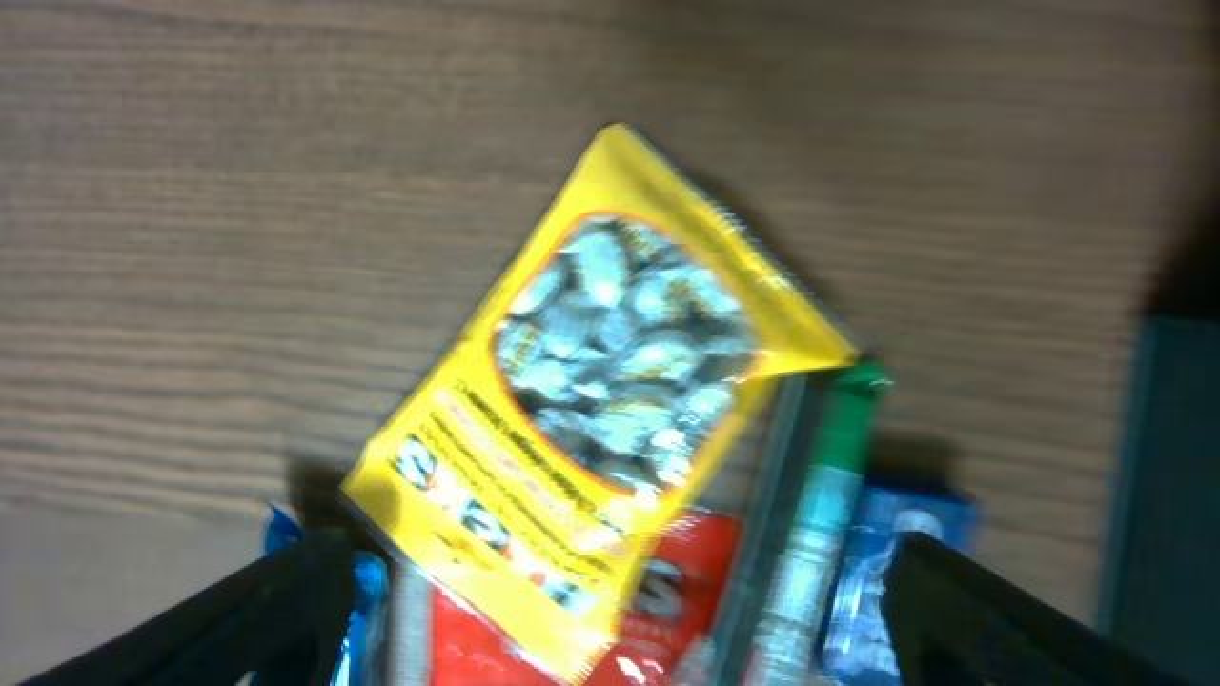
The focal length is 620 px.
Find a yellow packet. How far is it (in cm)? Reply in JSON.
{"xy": [544, 454], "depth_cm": 21.1}
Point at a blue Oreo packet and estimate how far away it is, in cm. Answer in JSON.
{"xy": [896, 513], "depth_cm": 21.1}
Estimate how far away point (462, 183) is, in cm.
22.5
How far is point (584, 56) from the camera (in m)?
0.215
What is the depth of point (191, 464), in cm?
25.3
